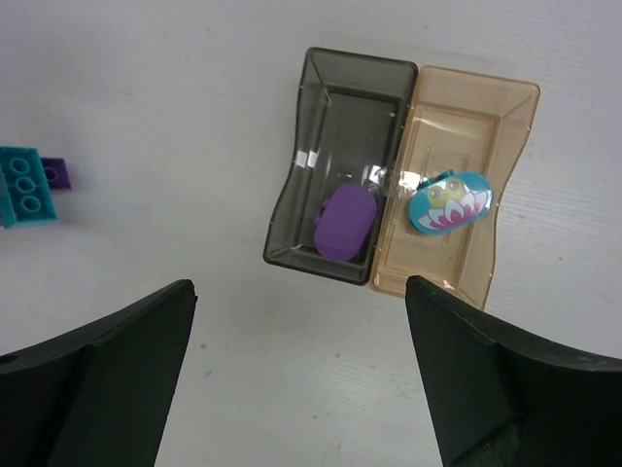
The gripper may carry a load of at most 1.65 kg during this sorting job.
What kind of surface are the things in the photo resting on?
A plain, pale, flat surface

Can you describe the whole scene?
Two see-through bins, one dark grey and one amber, sit side by side on a pale surface. The grey bin holds a purple block and the amber one holds a teal block printed with a flower. More teal and purple toy bricks lie at the left edge, and two dark gripper fingers reach in from the bottom.

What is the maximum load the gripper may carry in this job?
The gripper may carry at most 1.65 kg.

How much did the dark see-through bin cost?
Can't tell from the photo

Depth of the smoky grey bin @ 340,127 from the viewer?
33.2 cm

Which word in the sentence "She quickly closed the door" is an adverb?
The adverb is "quickly".

